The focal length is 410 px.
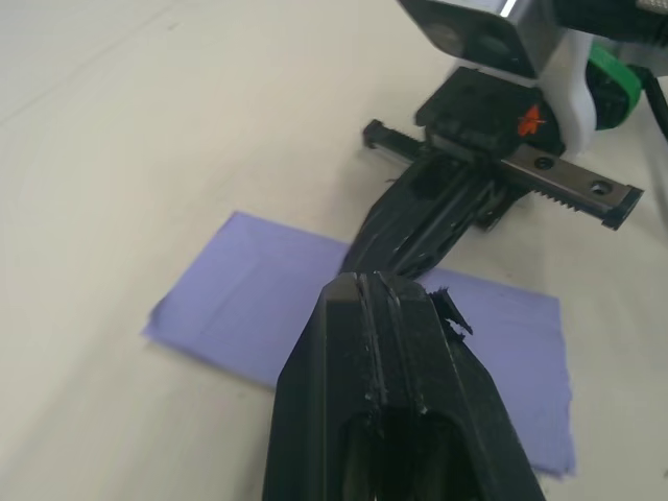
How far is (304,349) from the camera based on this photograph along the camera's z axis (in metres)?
0.07

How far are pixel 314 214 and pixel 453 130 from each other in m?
0.07

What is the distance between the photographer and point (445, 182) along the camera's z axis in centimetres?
15.4

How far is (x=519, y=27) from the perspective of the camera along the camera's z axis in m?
0.11

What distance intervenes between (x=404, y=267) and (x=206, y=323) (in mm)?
75

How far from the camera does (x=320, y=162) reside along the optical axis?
212 millimetres

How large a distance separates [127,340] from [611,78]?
0.744 feet

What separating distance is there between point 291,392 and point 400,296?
2.5cm

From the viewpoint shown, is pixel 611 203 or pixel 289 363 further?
pixel 611 203

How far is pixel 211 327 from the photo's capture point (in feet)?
0.49

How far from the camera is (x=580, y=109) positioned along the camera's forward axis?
0.513 ft

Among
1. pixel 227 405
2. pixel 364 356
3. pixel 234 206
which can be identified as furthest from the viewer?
pixel 234 206

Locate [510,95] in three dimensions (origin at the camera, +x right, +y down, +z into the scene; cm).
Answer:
(6.7, -5.8, 15.4)

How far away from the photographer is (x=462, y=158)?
0.16 meters

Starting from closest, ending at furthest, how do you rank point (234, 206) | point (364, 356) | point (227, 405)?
point (364, 356) → point (227, 405) → point (234, 206)

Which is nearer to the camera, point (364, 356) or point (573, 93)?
point (364, 356)

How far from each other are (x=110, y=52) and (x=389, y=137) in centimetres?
22.8

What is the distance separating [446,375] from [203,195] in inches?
6.35

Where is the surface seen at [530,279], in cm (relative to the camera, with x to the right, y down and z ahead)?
(8.1, 1.2, 16.9)

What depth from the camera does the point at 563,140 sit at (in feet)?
0.55

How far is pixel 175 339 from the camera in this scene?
0.15 m

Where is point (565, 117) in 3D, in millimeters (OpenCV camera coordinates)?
(90, -52, 159)

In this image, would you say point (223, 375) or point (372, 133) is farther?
point (372, 133)
